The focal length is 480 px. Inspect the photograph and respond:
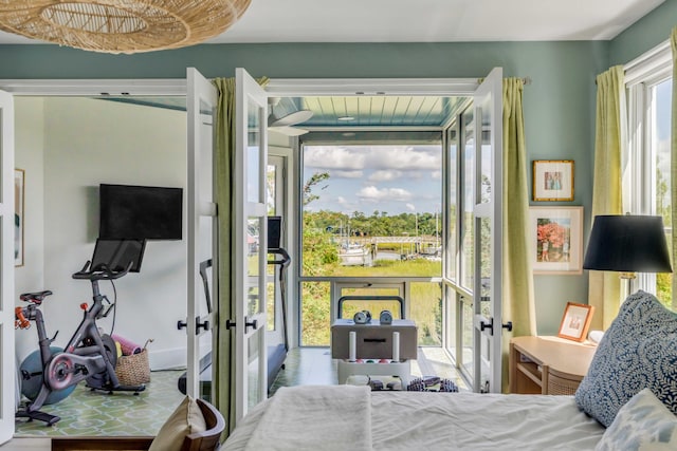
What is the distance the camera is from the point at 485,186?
2.82 metres

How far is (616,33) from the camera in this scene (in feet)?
9.58

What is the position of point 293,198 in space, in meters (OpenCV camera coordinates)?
(-0.52, -0.32, 5.47)

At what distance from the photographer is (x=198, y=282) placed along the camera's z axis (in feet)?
8.21

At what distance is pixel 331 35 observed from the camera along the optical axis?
296 centimetres

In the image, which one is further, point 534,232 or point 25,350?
point 25,350

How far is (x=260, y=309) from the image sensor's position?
9.92 ft

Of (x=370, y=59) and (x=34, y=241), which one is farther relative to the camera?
(x=34, y=241)

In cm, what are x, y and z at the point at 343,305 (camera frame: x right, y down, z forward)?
(6, 93, 551)

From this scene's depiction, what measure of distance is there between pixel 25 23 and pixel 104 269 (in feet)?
10.1

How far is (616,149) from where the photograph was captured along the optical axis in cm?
278

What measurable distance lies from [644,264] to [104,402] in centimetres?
395

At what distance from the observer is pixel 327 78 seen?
3.06 metres

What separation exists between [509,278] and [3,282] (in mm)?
3215

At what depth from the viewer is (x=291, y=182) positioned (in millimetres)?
5457

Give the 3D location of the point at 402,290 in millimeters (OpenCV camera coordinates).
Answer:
(737, 756, 5480)

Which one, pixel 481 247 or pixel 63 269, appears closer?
pixel 481 247

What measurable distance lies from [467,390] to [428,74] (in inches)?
103

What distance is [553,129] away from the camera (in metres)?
3.05

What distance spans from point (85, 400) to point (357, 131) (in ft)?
12.4

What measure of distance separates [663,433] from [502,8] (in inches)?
88.9
